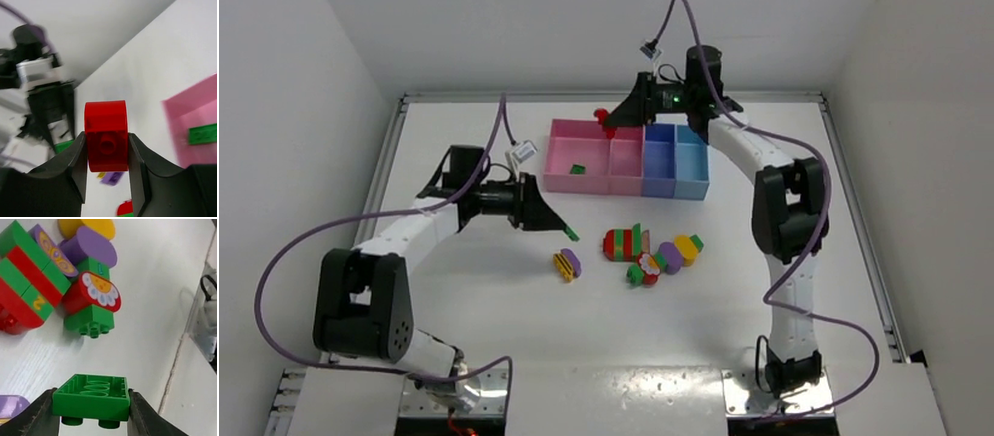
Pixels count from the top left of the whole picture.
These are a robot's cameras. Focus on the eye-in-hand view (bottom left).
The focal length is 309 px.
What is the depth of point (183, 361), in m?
0.508
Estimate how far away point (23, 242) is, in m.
0.283
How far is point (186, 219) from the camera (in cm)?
60.4
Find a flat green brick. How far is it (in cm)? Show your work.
Position in the image: (90, 397)
Endpoints: (53, 398), (129, 403)
Size in pixels = √((129 - 53)² + (403 - 398)²) = 76 px
Real size ≈ 3.2 cm
Distance = focal length · real size / size in pixels = 309 · 3.2 / 76 = 13.0 cm
